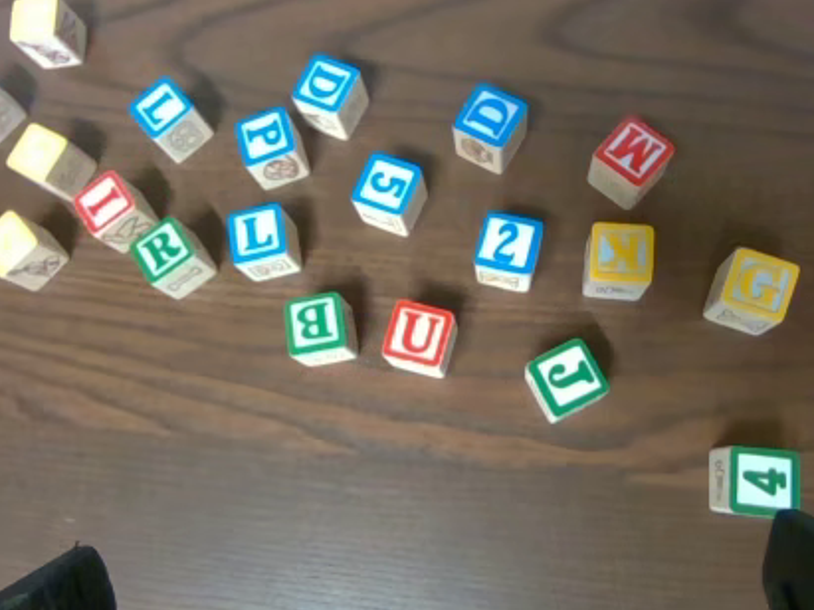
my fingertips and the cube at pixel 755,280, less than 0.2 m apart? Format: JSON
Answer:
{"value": false}
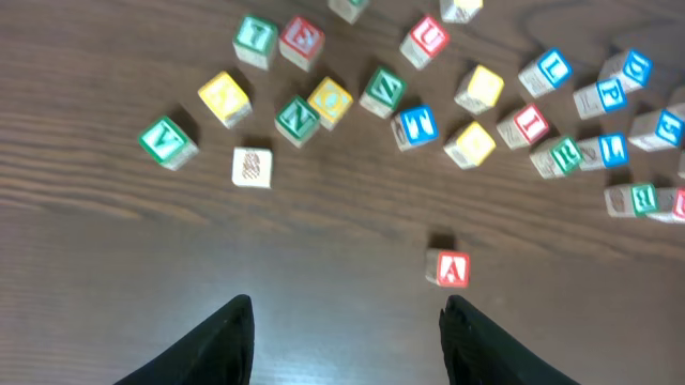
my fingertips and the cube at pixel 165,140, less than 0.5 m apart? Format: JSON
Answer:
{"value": true}
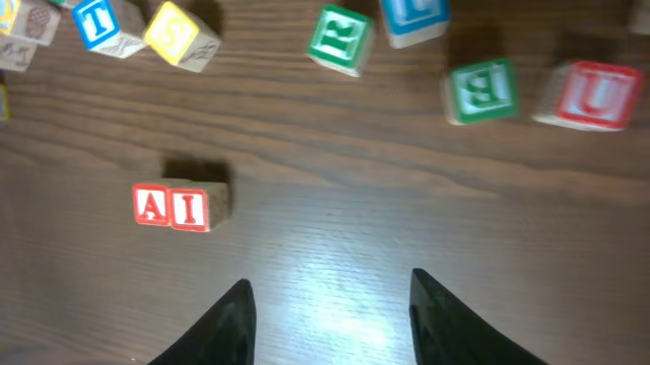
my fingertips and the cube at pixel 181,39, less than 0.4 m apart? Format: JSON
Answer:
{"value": true}
